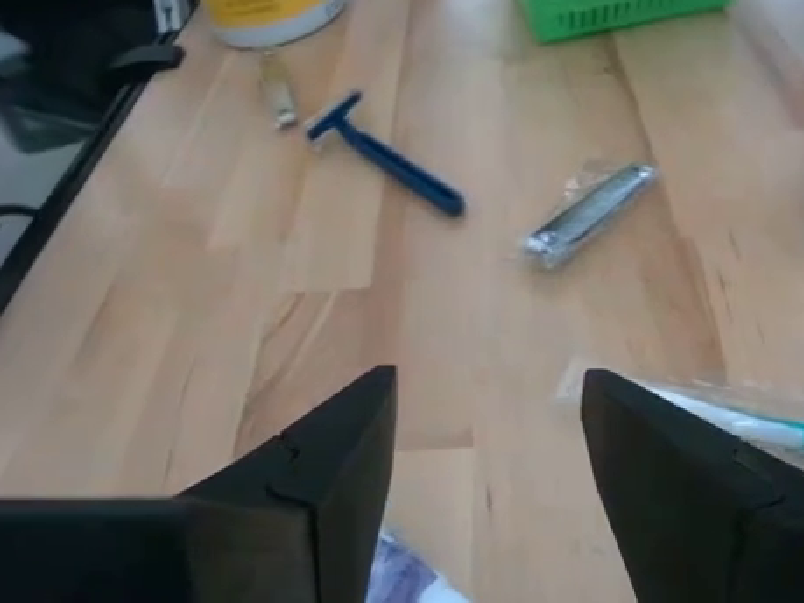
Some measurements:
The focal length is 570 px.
Question: Looking at this photo's reflection in a mirror, which side of the picture is the wrapped green-handled toothbrush at pixel (803, 432) on, left or right?
Answer: Left

Question: Suppose a radar at the camera lens pinged once. Would the echo off the blue plastic razor at pixel (391, 156) arrive after the echo off the wrapped green-handled toothbrush at pixel (803, 432)?
Answer: Yes

Question: If the image were flipped so that up becomes down, which side of the wrapped green-handled toothbrush at pixel (803, 432) would the blue plastic razor at pixel (391, 156) be on, left or right?
Answer: Left

Question: If a ripple spread out evenly in all directions from the camera, which object would it pass first, the wrapped green-handled toothbrush at pixel (803, 432) or the blue plastic razor at pixel (391, 156)?
Answer: The wrapped green-handled toothbrush

